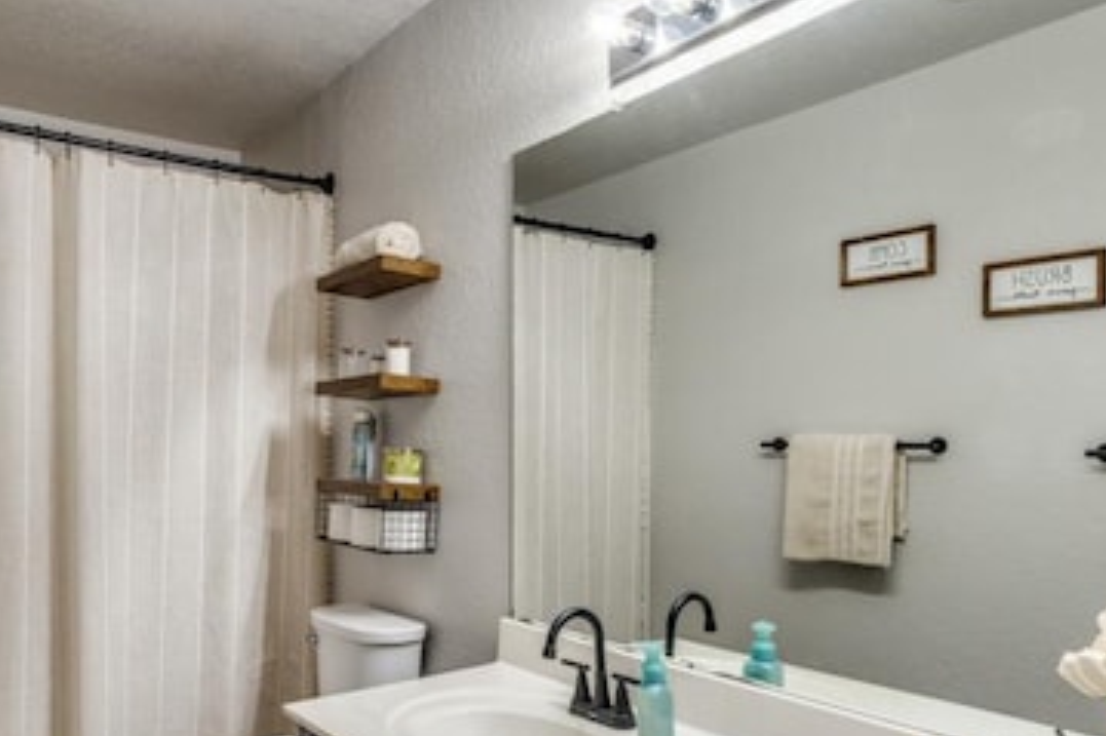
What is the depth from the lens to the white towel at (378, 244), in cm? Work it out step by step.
Opposite edges: (335, 249), (422, 241)
Physical size across the view: about 21.8 cm
Size in pixels = sqrt((422 - 335)^2 + (249 - 241)^2) = 87 px
Focal length: about 890 px
Depth = focal length * physical size / size in pixels = 890 * 21.8 / 87 = 223.0 cm
